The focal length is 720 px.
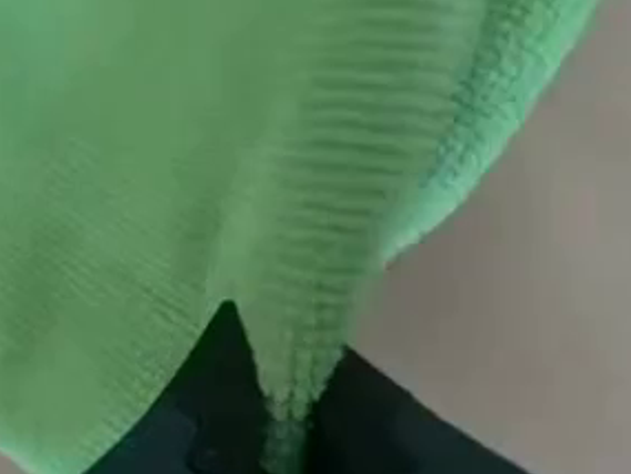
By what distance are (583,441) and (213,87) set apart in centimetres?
9.3

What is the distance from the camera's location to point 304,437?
0.08 metres

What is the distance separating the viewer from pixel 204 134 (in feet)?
0.45

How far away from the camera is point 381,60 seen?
4.51 inches

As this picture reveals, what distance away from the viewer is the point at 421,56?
115 millimetres

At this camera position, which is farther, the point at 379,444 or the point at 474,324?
the point at 474,324

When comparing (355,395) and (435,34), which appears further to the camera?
(435,34)

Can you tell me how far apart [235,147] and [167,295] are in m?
0.03

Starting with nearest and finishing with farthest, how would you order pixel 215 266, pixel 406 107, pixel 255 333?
pixel 255 333
pixel 406 107
pixel 215 266

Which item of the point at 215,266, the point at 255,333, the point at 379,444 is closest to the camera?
the point at 379,444

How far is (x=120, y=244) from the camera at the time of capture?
142mm

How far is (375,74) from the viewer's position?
11.4cm

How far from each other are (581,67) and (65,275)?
10.5cm

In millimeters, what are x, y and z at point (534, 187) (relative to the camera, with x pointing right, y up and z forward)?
(39, 9, 138)

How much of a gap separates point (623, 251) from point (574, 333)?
0.66 inches

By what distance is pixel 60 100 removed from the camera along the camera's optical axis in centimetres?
14.4

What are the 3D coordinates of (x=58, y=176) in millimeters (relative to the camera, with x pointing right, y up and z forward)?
(-53, 13, 145)

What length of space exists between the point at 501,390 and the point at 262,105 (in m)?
0.07

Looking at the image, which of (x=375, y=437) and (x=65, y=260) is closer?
(x=375, y=437)

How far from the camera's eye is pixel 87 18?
0.468 feet

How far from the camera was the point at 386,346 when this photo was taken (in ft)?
0.47

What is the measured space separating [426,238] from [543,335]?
27 mm

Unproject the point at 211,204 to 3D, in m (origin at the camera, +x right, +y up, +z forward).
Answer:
(-0.020, 0.006, 0.137)
